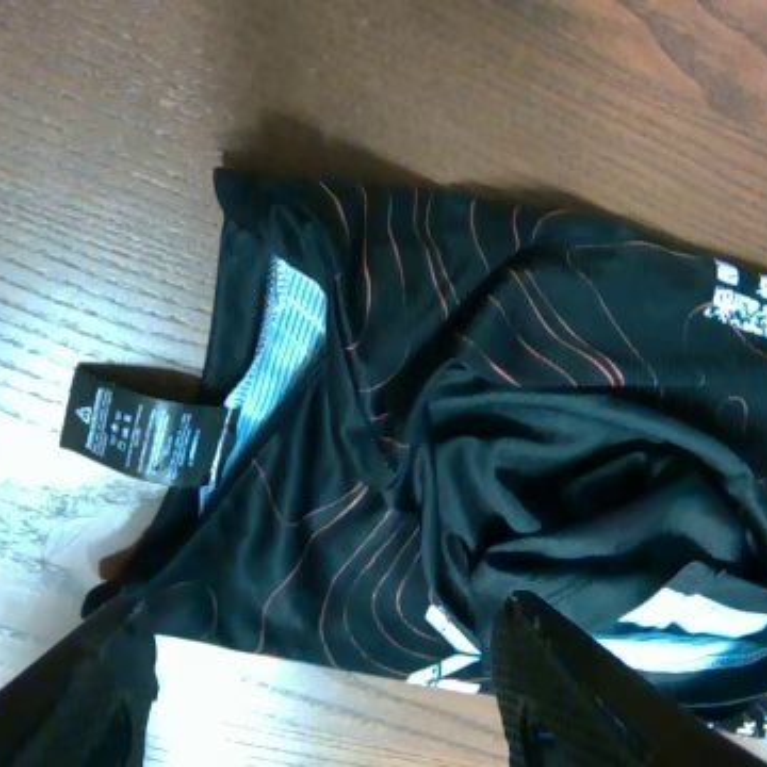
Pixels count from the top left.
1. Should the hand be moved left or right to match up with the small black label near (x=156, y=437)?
left
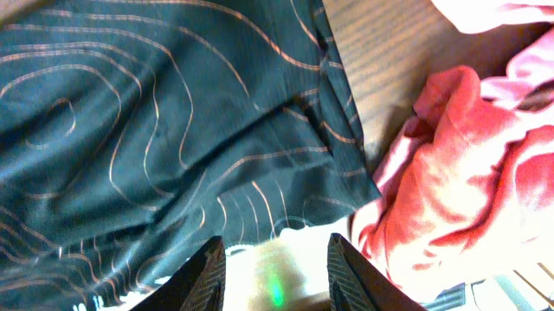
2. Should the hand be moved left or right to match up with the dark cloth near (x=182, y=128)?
left
